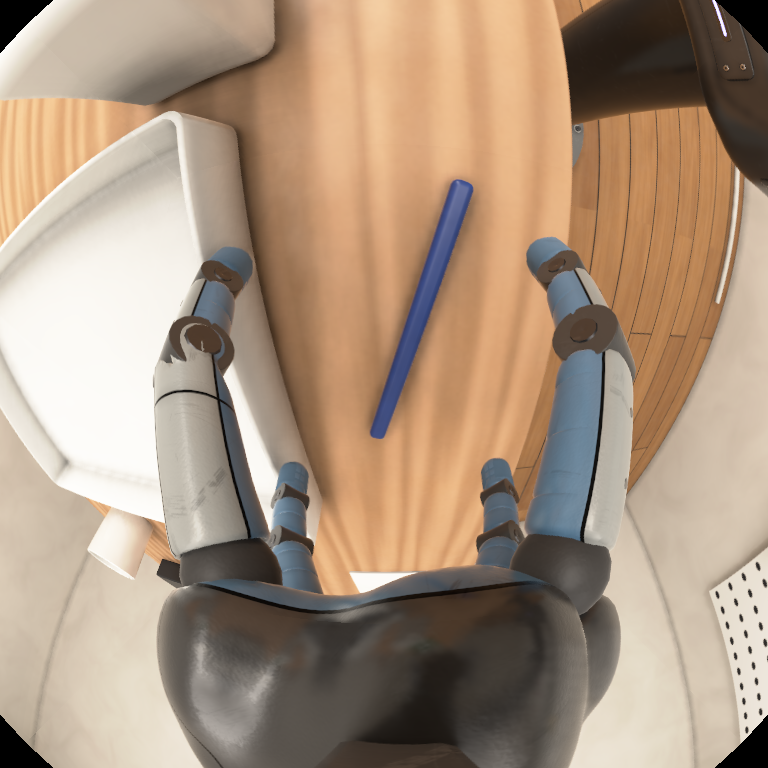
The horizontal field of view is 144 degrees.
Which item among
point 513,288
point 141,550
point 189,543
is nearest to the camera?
point 189,543

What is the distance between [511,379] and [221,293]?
0.610 ft

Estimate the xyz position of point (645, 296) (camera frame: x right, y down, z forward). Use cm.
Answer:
(101.4, -33.9, 84.4)

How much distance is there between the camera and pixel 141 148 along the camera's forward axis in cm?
8.3

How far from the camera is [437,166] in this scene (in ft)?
0.41

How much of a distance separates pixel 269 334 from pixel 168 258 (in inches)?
3.41

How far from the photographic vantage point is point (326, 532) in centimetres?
33.6

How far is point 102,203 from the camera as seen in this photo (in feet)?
0.39

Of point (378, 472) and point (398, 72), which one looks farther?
point (378, 472)

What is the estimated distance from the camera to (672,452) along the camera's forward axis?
122.3 cm

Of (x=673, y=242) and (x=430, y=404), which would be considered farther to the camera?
(x=673, y=242)

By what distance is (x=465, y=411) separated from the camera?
21.9cm

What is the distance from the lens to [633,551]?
1.33 meters

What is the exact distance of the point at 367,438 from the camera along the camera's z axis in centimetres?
23.7

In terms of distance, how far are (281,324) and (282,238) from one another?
5.4cm

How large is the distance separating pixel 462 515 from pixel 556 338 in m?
0.29

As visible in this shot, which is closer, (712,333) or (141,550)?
(141,550)

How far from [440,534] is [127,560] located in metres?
0.50

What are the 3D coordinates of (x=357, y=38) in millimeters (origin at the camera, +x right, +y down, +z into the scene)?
(-13, -175, 82)

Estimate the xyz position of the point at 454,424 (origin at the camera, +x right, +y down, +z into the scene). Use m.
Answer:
(0.054, 0.031, 0.226)

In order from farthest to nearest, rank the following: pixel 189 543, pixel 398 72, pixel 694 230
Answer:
1. pixel 694 230
2. pixel 398 72
3. pixel 189 543

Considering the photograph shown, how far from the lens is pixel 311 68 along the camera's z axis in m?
0.09

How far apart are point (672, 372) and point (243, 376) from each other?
1744 mm
